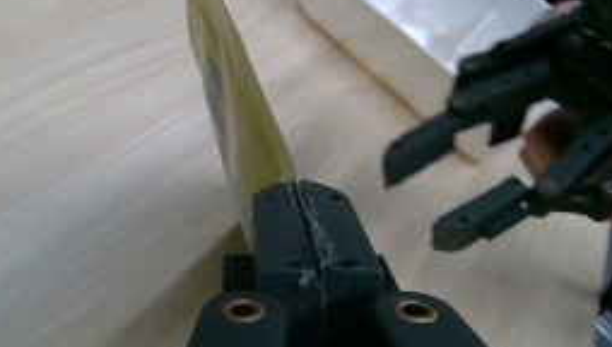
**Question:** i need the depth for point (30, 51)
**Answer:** ~28.8 cm.

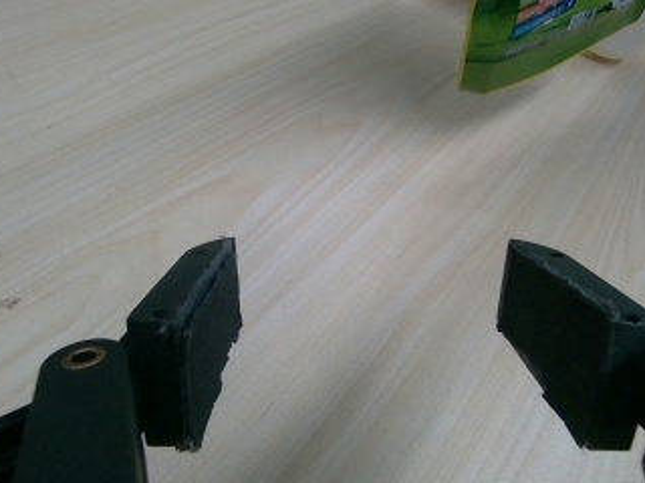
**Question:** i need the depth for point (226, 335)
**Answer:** ~9.1 cm.

